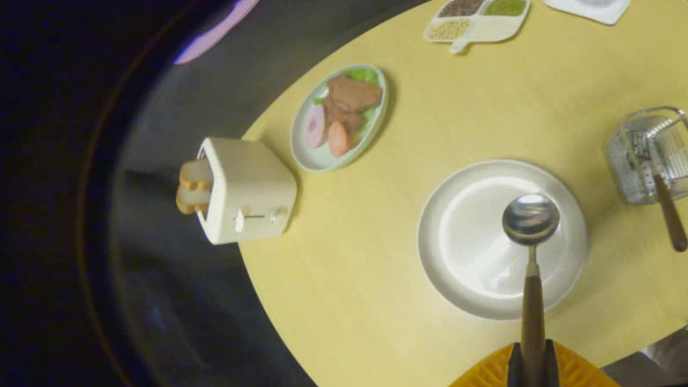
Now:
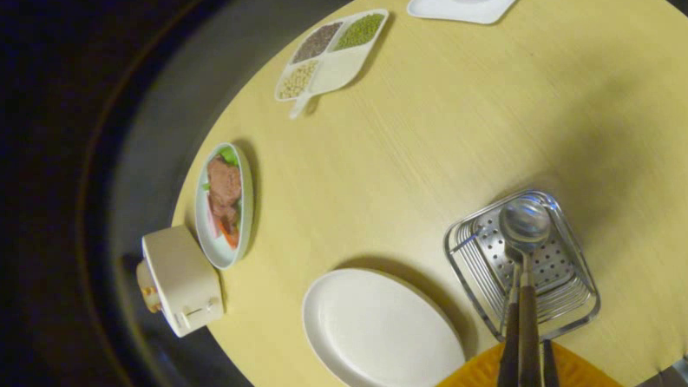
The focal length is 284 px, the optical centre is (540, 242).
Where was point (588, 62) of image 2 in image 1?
[675, 61]
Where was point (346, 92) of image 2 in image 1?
[499, 46]
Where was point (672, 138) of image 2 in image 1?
out of view
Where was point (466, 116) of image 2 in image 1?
[599, 79]
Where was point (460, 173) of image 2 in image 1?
[595, 113]
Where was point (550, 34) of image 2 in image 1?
[648, 39]
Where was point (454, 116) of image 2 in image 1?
[590, 78]
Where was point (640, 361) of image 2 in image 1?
out of view
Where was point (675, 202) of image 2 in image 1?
out of view
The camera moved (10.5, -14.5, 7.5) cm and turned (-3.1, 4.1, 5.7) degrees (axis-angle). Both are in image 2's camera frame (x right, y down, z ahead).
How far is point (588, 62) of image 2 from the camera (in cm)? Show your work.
In image 1: (675, 61)
Lens distortion: too large to triangulate
Estimated depth ≈ 24.7 cm
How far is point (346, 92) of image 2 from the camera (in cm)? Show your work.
In image 1: (499, 46)
Lens distortion: too large to triangulate
Estimated depth ≈ 23.0 cm
